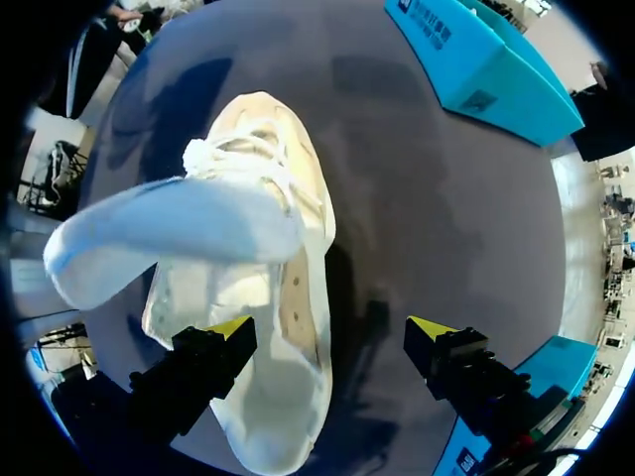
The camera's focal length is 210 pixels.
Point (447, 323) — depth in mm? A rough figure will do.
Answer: Around 194 mm.
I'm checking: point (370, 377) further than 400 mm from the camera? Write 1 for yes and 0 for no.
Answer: 0
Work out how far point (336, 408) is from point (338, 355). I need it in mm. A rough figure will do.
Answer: I get 74 mm.
